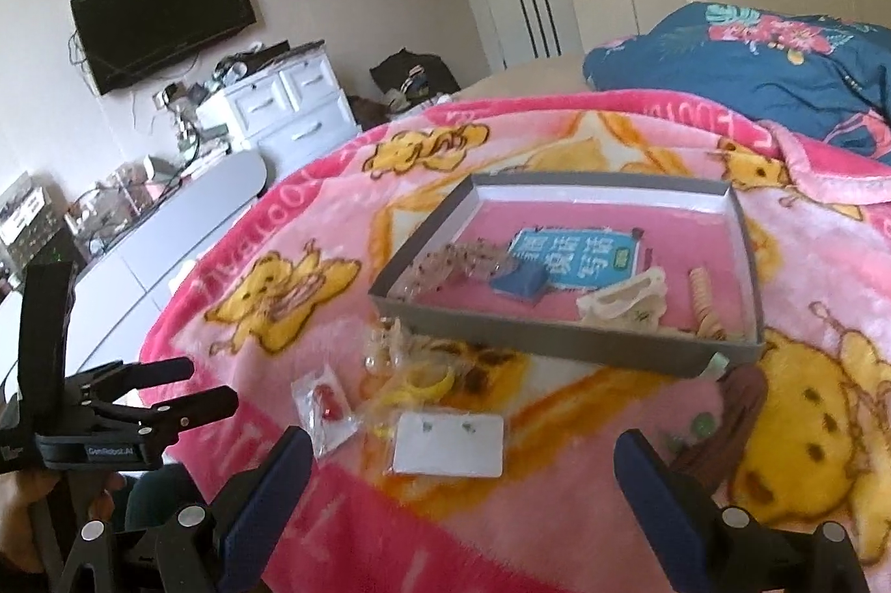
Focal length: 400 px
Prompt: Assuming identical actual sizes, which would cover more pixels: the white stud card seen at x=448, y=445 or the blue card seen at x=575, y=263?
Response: the white stud card

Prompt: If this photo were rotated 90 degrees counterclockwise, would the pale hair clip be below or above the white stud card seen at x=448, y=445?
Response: above

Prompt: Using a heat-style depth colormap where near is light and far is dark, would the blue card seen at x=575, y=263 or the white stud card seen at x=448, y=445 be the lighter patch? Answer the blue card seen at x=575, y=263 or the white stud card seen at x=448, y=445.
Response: the white stud card

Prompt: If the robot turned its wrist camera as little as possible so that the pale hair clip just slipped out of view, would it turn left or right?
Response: left

